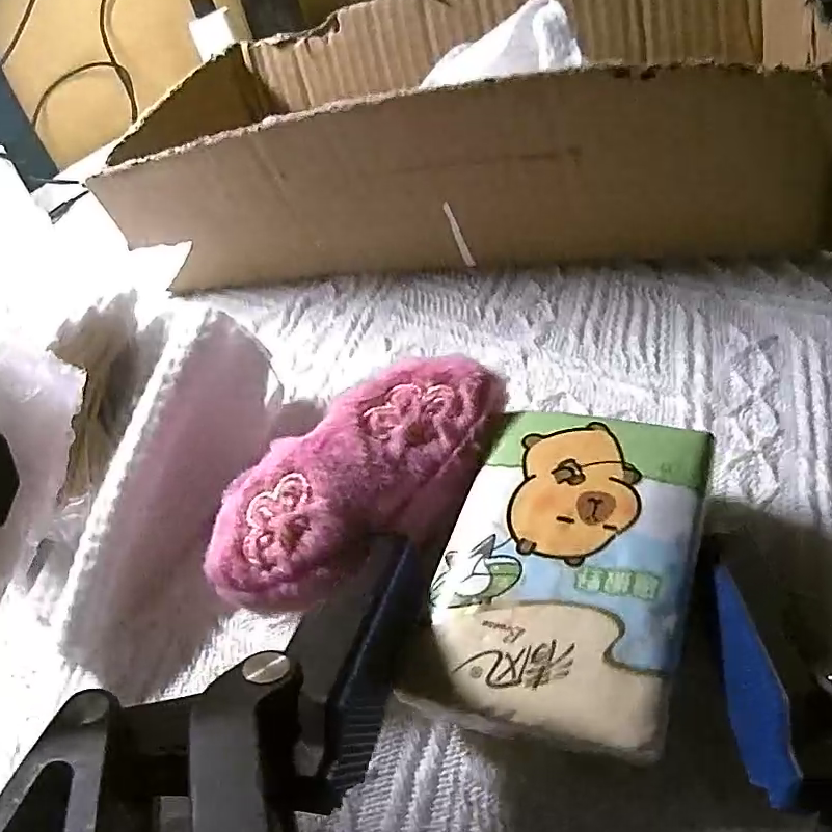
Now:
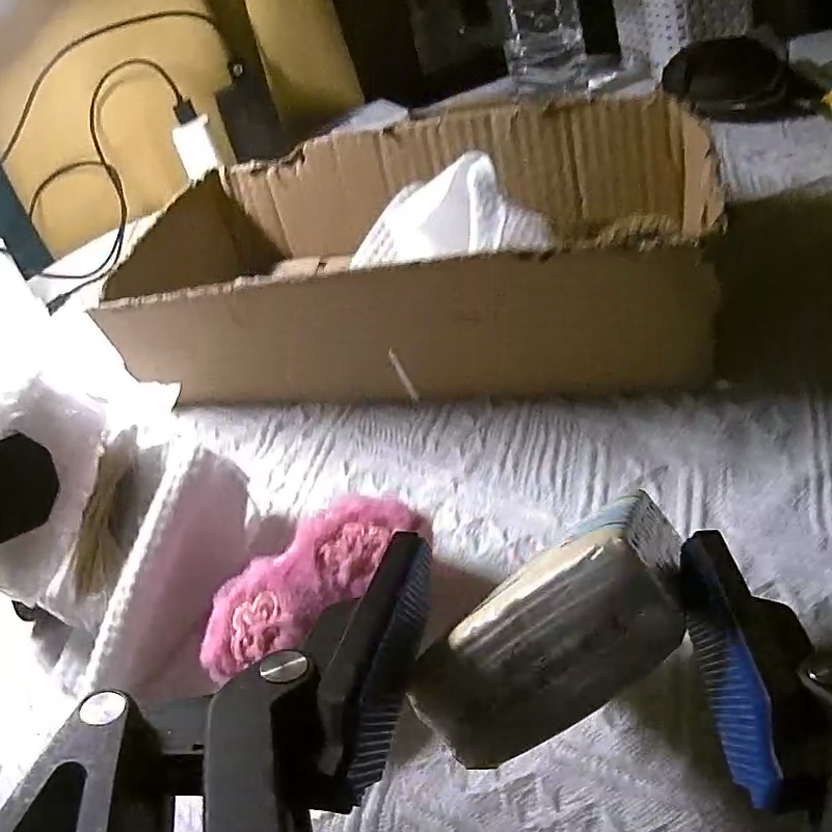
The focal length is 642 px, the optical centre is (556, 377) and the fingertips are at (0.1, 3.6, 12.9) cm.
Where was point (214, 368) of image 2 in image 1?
[230, 232]
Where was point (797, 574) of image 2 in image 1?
out of view
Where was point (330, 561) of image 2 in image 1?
[378, 428]
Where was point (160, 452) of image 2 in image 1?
[162, 324]
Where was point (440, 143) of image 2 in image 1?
[493, 5]
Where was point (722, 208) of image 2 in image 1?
out of view
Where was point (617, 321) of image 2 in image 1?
[718, 165]
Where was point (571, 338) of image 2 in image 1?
[663, 185]
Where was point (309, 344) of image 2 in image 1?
[346, 196]
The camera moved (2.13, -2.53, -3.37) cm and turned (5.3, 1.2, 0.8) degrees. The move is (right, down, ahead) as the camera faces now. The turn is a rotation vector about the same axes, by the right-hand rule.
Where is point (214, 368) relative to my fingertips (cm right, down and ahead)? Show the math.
Same point in image 1: (230, 232)
Lens distortion: too large to triangulate
Estimated depth ≈ 24.0 cm
Right of the camera ≈ -14.3 cm
Down from the camera ≈ -0.4 cm
Offset = (right, down, depth) - fingertips = (-14.3, -0.4, 24.0) - (0.1, 3.6, 12.9) = (-14.4, -4.0, 11.1) cm
Between the fingers? no
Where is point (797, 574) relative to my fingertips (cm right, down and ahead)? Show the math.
Same point in image 1: out of view, so can't triangulate
Estimated depth ≈ 16.8 cm
Right of the camera ≈ 6.9 cm
Down from the camera ≈ 5.6 cm
Offset = (right, down, depth) - fingertips = (6.9, 5.6, 16.8) - (0.1, 3.6, 12.9) = (6.8, 2.0, 3.9) cm
Between the fingers? no
